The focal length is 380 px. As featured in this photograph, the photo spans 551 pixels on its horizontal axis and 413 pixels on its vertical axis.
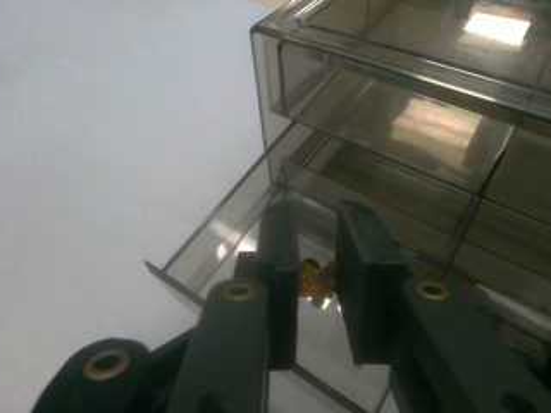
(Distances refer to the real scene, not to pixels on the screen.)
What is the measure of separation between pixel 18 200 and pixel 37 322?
0.08m

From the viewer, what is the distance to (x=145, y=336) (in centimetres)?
16.6

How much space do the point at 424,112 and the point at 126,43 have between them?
29.6cm

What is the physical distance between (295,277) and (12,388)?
154mm

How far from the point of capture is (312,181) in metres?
0.15

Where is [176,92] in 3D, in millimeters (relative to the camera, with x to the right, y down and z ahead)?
(-72, -83, 273)

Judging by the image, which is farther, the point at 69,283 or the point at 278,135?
the point at 69,283

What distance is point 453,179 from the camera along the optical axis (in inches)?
4.42

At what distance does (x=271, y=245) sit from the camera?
81 millimetres

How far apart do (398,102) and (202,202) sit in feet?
0.43

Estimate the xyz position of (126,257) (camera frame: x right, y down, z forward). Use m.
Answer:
(-0.076, 0.026, 0.191)

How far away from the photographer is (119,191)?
8.61 inches

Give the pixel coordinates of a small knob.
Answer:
(314, 277)

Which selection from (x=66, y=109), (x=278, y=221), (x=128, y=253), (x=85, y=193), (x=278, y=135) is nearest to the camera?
(x=278, y=221)

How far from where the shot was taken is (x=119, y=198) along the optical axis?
21.5cm

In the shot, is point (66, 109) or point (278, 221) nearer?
point (278, 221)

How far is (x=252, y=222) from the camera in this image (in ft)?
0.65

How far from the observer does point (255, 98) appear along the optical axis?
262 millimetres
